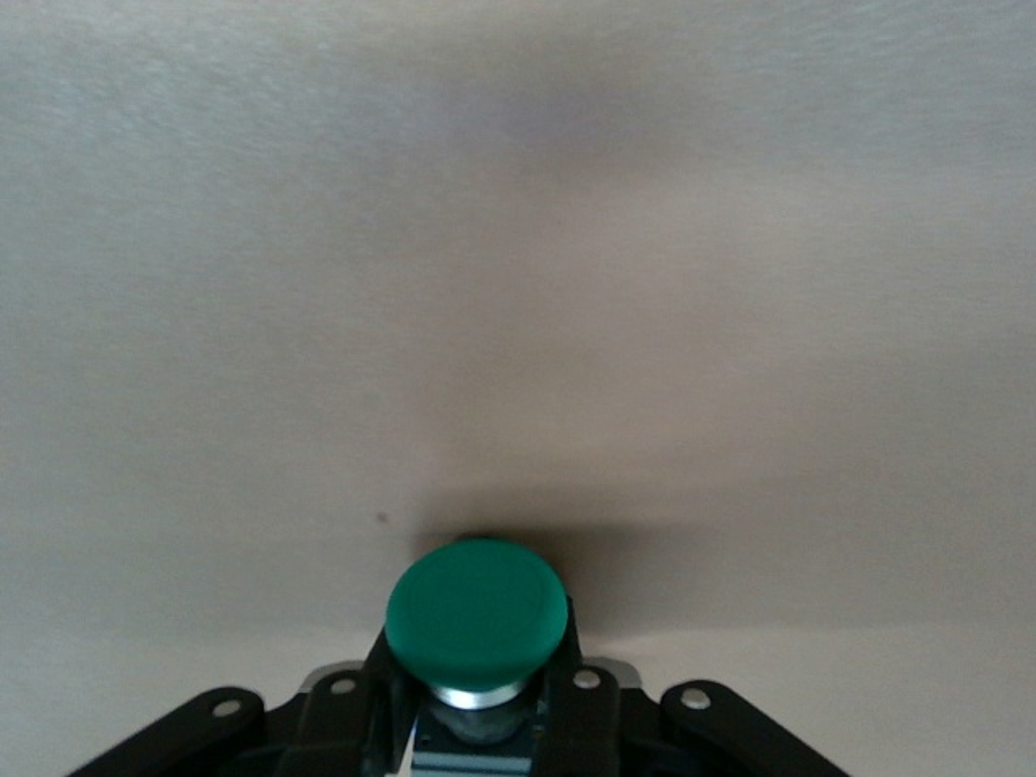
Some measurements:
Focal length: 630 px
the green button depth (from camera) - 12.9 centimeters
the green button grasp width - 3.5 centimeters
